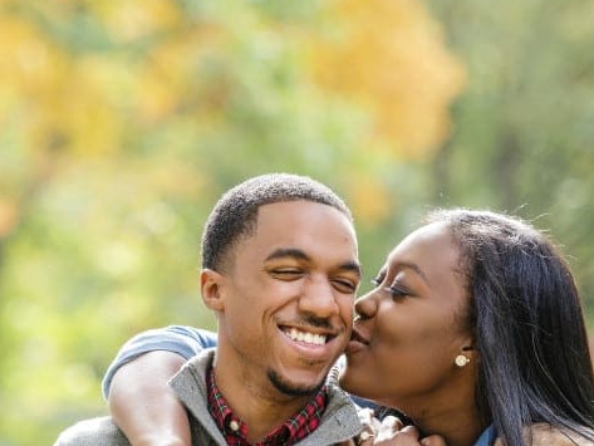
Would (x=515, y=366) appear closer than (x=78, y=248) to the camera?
Yes

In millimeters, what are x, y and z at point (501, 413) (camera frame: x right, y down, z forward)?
(408, 381, 7314)

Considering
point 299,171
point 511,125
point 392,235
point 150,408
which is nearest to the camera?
point 150,408

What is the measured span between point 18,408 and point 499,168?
12450mm

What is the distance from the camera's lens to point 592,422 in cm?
754

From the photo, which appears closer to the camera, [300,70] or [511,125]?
[300,70]

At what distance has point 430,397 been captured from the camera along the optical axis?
7.74 m

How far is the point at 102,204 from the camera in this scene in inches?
2344

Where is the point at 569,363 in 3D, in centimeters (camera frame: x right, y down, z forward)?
(56, 29, 756)

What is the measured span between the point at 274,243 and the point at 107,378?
37.1 inches

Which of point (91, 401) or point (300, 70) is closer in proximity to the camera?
point (300, 70)

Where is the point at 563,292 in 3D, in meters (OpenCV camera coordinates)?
(0.55, 0.14, 7.54)

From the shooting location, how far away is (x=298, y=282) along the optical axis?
23.0 feet

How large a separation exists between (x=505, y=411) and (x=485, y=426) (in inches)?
17.7

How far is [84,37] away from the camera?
3432cm

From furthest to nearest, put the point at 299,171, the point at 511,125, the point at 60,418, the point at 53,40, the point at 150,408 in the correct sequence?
the point at 60,418 > the point at 511,125 > the point at 299,171 > the point at 53,40 > the point at 150,408

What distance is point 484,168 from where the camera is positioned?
6549 centimetres

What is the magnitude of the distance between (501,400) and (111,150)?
38321 mm

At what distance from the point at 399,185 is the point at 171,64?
408 inches

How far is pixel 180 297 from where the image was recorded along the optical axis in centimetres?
6060

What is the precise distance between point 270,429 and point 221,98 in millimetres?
33525

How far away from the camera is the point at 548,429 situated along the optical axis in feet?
24.0

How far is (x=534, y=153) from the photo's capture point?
63303mm
